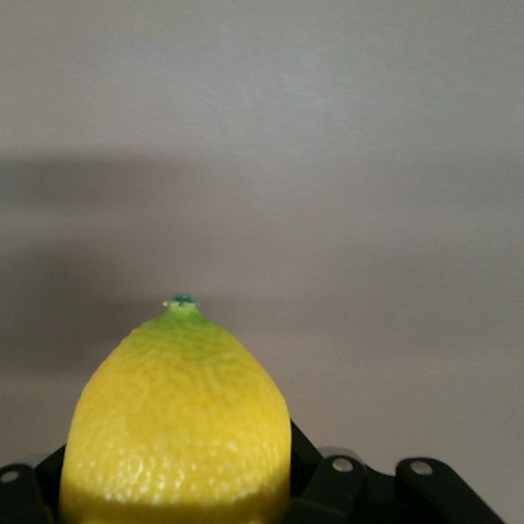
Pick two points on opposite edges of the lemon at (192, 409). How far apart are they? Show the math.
Actual span ~ 5.6 cm
Opposite edges: (75, 409), (286, 409)
Apparent span = 286 - 75 = 211 px
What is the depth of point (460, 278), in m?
0.292
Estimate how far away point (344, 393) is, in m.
0.310
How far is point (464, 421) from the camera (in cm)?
33.0
